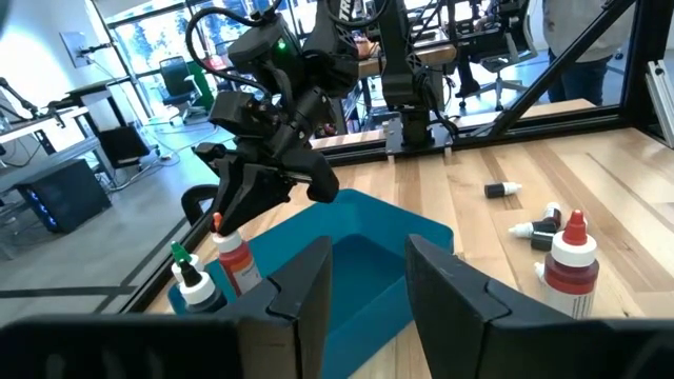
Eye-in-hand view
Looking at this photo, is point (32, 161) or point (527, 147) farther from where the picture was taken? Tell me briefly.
Point (32, 161), it's more distant.
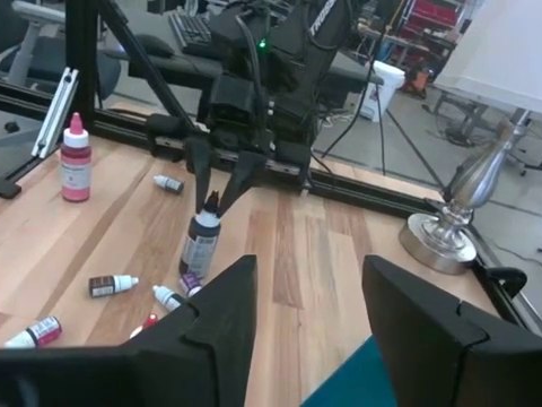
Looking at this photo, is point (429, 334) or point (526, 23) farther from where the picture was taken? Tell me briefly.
Point (526, 23), it's more distant.
